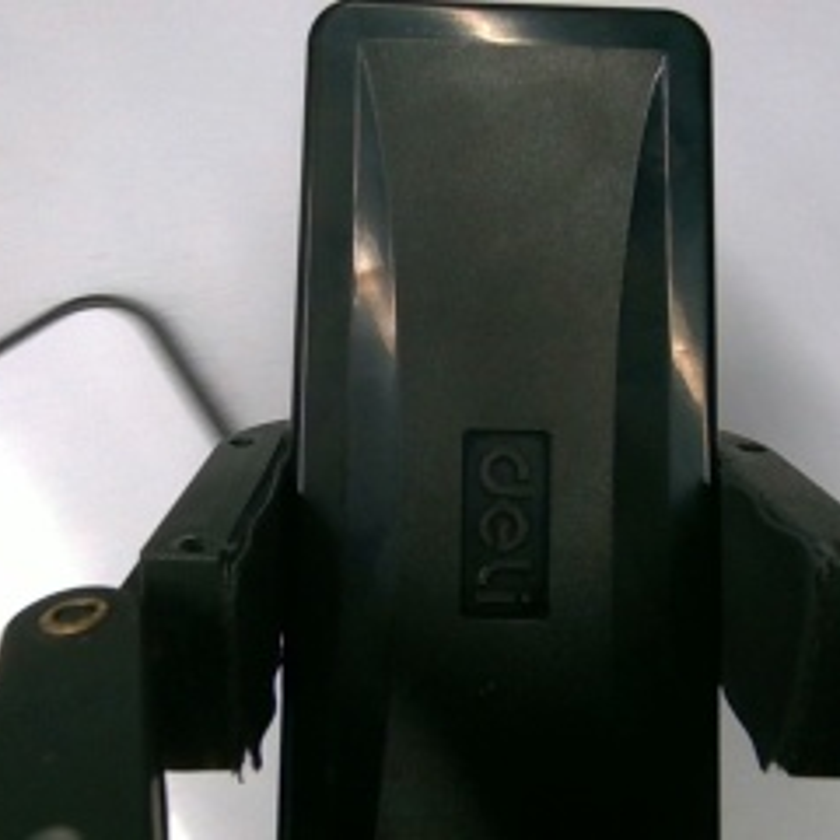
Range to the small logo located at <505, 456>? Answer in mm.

approx. 76mm

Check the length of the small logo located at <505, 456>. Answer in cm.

approx. 1.8cm

